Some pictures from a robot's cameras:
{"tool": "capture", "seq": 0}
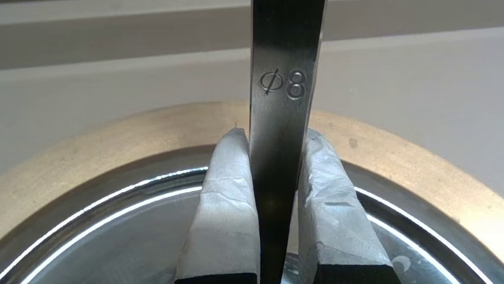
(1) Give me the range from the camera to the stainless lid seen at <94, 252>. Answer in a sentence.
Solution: By my estimate, the stainless lid seen at <94, 252> is 145 mm from the camera.
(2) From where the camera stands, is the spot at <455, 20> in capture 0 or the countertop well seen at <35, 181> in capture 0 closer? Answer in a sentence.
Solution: Of the spot at <455, 20> in capture 0 and the countertop well seen at <35, 181> in capture 0, the lower depth value goes to the countertop well seen at <35, 181> in capture 0.
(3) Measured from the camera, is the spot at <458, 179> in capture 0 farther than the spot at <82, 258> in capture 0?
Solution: Yes
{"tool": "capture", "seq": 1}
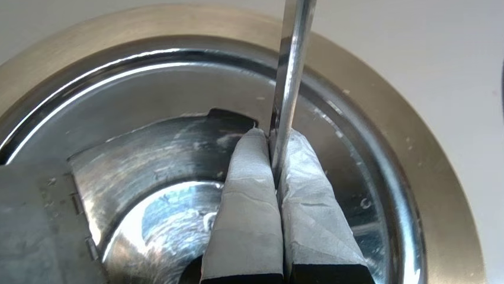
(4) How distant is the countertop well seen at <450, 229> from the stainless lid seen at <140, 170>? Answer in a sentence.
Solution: The distance from the stainless lid seen at <140, 170> to the countertop well seen at <450, 229> is 174 mm.
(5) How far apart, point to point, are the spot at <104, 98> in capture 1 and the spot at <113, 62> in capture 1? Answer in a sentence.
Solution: The spot at <104, 98> in capture 1 and the spot at <113, 62> in capture 1 sit about 23 mm from each other.
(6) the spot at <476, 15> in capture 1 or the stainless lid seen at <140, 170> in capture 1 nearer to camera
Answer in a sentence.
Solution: For the spot at <476, 15> in capture 1 versus the stainless lid seen at <140, 170> in capture 1, closer to the camera is the stainless lid seen at <140, 170> in capture 1.
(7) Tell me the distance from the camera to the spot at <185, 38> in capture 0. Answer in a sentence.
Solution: The camera depth at the spot at <185, 38> in capture 0 is 217 mm.
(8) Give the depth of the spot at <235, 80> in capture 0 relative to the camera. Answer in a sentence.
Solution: Relative to the camera, the spot at <235, 80> in capture 0 sits at a depth of 211 mm.
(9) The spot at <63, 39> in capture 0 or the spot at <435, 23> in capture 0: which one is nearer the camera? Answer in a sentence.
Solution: Of the spot at <63, 39> in capture 0 and the spot at <435, 23> in capture 0, the lower depth value goes to the spot at <63, 39> in capture 0.
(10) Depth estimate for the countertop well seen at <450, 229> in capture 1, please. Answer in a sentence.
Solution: The countertop well seen at <450, 229> in capture 1 is at a depth of 215 mm.
